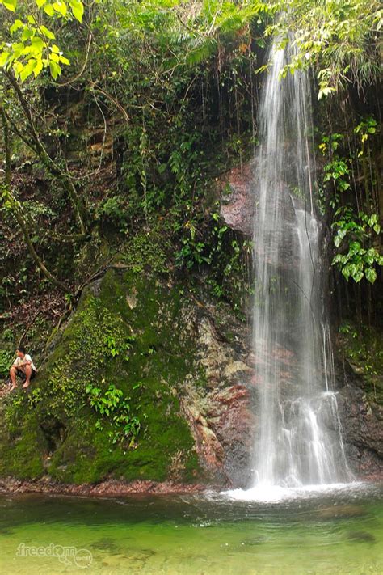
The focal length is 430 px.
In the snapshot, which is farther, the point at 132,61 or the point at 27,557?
the point at 132,61

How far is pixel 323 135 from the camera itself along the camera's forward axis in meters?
7.79

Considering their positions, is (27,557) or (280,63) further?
(280,63)

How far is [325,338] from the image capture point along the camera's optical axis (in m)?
7.43

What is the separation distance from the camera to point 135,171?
864 centimetres

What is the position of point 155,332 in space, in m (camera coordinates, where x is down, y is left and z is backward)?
(0.77, 0.61, -7.25)

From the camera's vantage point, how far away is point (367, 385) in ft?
23.0

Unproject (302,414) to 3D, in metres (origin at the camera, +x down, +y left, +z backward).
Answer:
(2.03, -1.78, -6.87)

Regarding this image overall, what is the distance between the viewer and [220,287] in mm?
7805

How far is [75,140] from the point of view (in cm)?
998

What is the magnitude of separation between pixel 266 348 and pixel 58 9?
5.70 m

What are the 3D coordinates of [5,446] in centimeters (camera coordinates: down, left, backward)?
(235, 276, -635)

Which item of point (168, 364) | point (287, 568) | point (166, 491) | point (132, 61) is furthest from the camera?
point (132, 61)

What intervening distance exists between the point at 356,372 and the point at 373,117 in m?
4.36

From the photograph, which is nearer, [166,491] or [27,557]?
[27,557]

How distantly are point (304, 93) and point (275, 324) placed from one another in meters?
4.39

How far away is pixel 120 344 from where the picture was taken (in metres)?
6.96

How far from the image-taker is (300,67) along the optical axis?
623 centimetres

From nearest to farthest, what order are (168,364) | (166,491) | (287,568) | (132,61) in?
(287,568)
(166,491)
(168,364)
(132,61)

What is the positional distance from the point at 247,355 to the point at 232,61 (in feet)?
19.1

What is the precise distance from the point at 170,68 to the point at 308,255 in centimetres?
464

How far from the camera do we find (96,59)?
8.50 meters

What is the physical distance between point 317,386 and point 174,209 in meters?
4.16
